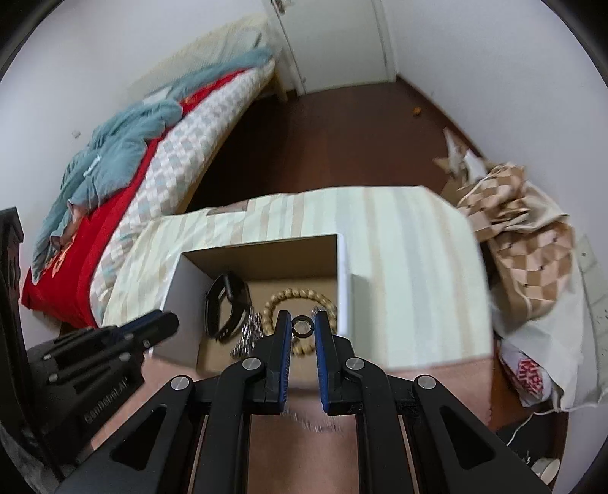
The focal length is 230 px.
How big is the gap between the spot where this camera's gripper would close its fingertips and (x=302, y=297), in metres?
0.12

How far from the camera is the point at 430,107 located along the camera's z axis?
45.26 inches

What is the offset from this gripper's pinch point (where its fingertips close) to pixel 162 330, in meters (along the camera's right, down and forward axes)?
(-0.103, 0.016, 0.014)

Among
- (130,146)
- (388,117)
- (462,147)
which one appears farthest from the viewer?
(388,117)

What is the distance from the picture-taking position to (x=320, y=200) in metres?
0.32

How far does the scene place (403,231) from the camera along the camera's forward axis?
0.820 feet

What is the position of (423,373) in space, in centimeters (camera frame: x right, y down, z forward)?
(11.0, 10.4, 17.2)

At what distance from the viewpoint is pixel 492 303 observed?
470 millimetres

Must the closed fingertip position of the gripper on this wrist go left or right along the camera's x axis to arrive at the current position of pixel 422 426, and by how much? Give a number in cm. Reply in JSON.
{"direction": "right", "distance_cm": 3.2}

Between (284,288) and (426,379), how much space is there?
0.21 meters

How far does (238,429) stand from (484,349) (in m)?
0.23

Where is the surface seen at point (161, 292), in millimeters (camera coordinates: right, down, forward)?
(-202, 49, 290)

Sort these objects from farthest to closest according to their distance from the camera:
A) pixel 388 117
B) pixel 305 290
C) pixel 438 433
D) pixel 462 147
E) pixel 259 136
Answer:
pixel 259 136 → pixel 388 117 → pixel 462 147 → pixel 305 290 → pixel 438 433

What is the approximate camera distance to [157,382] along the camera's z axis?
23.2cm

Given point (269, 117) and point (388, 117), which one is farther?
point (269, 117)

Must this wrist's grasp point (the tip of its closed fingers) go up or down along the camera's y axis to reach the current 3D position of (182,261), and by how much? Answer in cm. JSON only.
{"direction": "up", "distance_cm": 3.3}

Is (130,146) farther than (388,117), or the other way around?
(388,117)

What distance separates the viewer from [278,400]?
62 mm

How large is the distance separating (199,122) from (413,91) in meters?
1.61

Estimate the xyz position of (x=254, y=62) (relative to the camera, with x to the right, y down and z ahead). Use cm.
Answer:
(-31.6, -130.6, 112.7)

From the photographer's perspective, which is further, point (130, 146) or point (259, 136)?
point (259, 136)

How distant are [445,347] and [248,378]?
19.1cm

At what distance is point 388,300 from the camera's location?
219 millimetres

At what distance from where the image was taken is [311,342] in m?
0.22

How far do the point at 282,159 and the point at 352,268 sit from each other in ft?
3.70

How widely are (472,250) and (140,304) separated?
465 mm

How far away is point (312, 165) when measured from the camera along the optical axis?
1.11 m
